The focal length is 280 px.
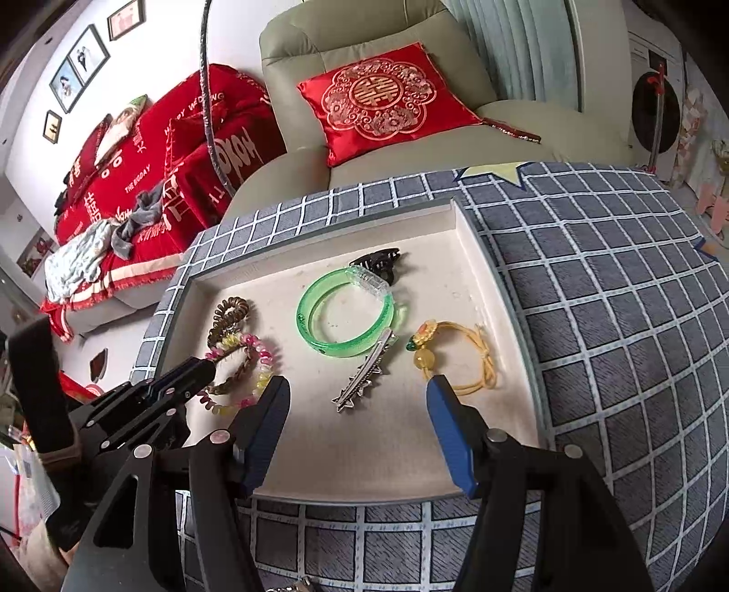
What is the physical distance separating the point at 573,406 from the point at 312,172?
0.673 metres

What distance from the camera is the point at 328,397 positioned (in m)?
0.184

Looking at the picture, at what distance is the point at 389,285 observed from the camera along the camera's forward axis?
221mm

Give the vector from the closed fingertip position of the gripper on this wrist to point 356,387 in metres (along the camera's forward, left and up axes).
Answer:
(0.047, 0.002, -0.013)

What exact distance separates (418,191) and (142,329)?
1745 mm

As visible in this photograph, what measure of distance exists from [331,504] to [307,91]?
947mm

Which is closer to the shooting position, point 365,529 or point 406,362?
point 365,529

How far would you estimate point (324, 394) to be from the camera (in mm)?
186

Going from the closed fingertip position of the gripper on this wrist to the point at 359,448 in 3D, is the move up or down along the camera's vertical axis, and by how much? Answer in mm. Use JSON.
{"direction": "down", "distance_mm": 49}

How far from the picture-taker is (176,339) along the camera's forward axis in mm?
245

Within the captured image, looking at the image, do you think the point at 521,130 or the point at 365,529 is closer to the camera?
the point at 365,529

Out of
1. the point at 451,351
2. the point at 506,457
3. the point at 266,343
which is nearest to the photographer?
the point at 506,457

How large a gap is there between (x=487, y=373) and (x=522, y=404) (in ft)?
0.108

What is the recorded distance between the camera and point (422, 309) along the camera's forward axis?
0.661ft

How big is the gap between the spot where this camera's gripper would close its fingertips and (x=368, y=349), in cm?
6.7

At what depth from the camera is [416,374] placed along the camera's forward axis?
0.575 feet

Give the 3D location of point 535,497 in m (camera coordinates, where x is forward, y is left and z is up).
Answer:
(0.108, -0.101, -0.106)

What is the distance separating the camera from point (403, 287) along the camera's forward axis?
218 mm

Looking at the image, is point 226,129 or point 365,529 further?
point 226,129

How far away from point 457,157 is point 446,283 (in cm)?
40.9

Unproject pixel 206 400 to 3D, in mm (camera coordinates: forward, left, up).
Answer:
(200, 125, -74)

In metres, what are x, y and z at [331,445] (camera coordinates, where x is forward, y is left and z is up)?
(0.165, 0.016, -0.086)

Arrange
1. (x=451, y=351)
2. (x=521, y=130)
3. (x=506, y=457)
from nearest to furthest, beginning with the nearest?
(x=506, y=457) < (x=451, y=351) < (x=521, y=130)

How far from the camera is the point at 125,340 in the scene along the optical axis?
136.8 cm

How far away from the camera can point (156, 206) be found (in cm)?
87.4

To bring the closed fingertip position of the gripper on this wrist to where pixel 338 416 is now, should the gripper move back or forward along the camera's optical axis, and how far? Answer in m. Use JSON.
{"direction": "forward", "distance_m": 0.045}

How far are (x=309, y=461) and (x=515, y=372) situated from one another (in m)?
0.140
